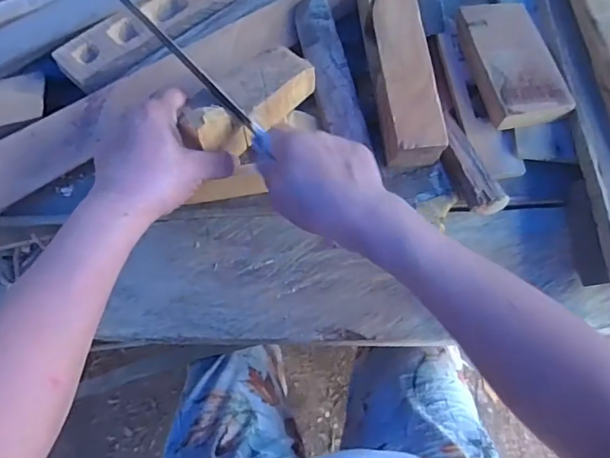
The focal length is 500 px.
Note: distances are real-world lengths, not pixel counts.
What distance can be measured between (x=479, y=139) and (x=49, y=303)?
0.392 m

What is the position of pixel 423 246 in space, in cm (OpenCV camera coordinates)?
(7.4, 1.0, 30.7)

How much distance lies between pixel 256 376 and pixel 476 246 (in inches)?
12.10

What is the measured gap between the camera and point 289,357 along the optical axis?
3.556 ft

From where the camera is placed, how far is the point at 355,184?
334 millimetres

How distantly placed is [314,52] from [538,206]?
0.275m

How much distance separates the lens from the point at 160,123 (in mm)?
366

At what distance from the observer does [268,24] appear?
52.5 cm

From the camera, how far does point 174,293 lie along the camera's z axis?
18.52 inches

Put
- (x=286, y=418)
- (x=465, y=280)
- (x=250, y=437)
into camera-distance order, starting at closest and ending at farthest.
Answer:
1. (x=465, y=280)
2. (x=250, y=437)
3. (x=286, y=418)

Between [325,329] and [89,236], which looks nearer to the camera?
[89,236]

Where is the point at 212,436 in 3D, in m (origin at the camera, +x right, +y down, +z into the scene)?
(-0.088, 0.200, 0.516)

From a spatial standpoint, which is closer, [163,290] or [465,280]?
[465,280]

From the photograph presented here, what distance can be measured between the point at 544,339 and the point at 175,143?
0.280m

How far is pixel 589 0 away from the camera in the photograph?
489 millimetres

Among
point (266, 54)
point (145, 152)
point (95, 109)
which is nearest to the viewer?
point (145, 152)

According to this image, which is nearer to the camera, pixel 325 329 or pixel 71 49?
pixel 325 329

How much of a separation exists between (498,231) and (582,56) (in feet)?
0.696

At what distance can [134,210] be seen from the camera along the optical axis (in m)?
0.338

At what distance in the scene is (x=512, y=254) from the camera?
0.470 meters

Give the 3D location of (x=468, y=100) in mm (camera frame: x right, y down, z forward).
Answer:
(173, -136, 502)

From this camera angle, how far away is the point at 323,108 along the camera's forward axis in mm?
480

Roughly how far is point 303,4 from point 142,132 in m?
0.264
